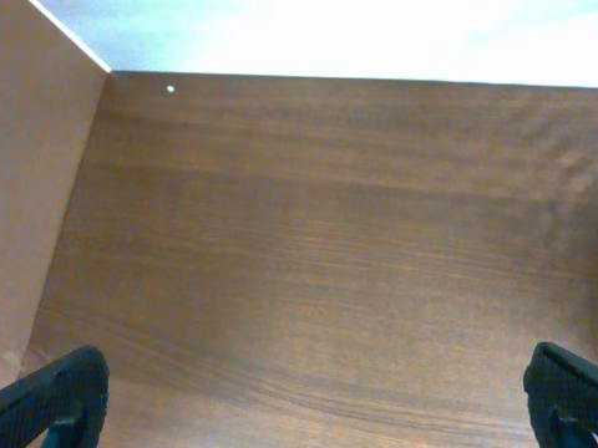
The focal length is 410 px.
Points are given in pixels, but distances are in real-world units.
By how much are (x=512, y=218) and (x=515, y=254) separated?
4.3cm

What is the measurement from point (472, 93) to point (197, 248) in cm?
40.4

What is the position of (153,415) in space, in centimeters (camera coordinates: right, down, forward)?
(-17.0, 22.5, 48.7)

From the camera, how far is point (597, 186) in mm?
438

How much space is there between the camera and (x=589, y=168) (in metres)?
0.45

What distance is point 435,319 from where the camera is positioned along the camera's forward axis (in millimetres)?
443

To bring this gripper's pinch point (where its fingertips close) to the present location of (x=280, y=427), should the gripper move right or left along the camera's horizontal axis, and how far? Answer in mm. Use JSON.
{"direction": "left", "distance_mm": 26}

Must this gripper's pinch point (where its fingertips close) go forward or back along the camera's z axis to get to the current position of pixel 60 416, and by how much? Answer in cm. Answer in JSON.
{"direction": "back", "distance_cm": 2.2}

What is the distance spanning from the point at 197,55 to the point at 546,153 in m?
0.47

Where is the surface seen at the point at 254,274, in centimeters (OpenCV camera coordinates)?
(-5.3, 6.2, 50.4)

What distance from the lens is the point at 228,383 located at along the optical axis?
0.48 meters

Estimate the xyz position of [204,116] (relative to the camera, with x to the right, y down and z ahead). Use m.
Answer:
(-0.131, -0.151, 0.580)

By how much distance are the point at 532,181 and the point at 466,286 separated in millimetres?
150

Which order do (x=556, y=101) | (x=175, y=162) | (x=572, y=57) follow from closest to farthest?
(x=572, y=57) < (x=556, y=101) < (x=175, y=162)

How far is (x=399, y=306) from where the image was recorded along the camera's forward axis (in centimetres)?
45.5

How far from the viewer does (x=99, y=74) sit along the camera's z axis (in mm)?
624

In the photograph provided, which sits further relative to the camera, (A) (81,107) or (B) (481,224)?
(A) (81,107)

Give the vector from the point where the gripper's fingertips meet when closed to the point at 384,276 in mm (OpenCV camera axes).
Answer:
(93, 28, 373)

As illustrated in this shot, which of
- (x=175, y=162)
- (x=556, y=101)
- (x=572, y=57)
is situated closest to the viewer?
(x=572, y=57)

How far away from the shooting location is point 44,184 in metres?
0.56

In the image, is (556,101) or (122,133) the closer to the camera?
(556,101)

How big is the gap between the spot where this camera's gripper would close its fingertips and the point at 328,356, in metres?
0.38

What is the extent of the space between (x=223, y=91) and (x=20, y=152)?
0.860 ft

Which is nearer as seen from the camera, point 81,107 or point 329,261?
point 329,261

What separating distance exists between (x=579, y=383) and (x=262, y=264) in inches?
17.55

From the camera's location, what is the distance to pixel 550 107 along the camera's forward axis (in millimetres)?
473

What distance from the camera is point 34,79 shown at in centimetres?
52.7
